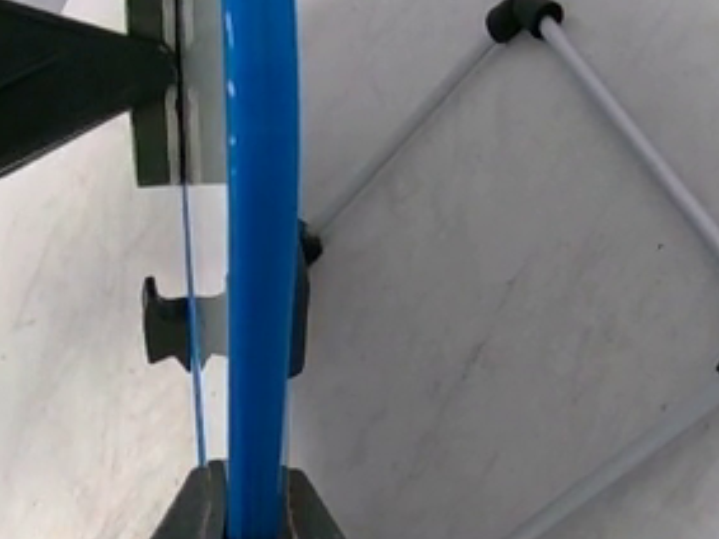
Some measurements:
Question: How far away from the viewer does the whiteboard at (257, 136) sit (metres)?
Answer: 0.088 metres.

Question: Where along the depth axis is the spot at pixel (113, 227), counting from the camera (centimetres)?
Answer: 49.8 centimetres.

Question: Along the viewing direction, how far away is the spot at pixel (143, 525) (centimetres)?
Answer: 35.4 centimetres.

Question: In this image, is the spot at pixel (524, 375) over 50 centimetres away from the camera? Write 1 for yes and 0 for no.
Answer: 0

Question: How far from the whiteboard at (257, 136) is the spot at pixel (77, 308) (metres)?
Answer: 0.427 metres.

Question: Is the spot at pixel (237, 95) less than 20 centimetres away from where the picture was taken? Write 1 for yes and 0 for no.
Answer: 1

